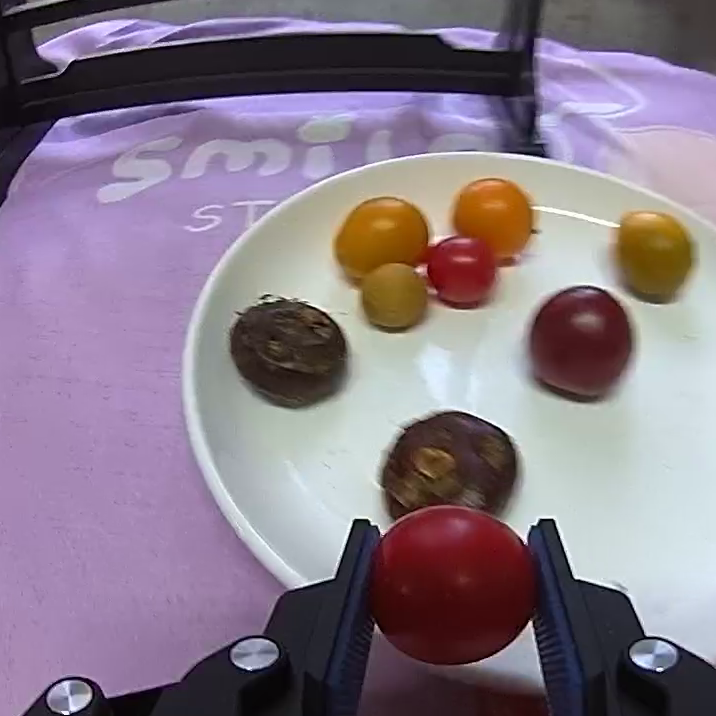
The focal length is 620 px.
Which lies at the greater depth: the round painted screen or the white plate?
the round painted screen
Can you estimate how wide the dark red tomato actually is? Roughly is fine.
0.04 m
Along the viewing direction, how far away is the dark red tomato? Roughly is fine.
0.21 m
